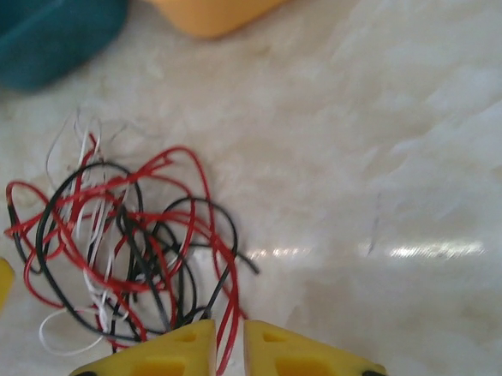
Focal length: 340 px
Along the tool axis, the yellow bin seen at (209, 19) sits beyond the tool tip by 18 cm.
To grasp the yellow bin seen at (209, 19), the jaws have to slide left.
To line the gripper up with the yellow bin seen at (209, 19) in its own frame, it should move 1 cm left and 9 cm up.
